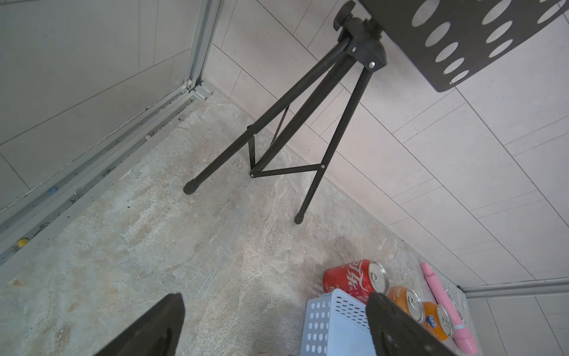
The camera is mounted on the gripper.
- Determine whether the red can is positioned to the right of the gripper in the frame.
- Yes
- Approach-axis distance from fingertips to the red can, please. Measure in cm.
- 17.5 centimeters
